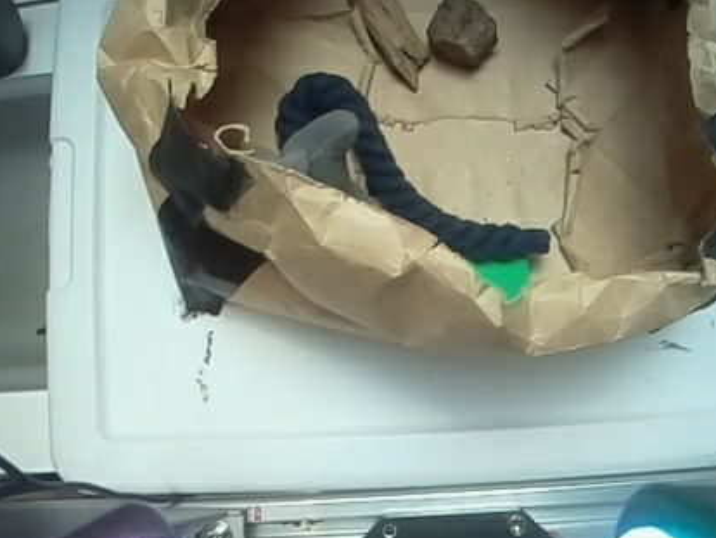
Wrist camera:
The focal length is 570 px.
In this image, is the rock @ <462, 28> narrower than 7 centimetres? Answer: yes
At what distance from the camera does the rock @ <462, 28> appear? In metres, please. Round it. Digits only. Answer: 0.28
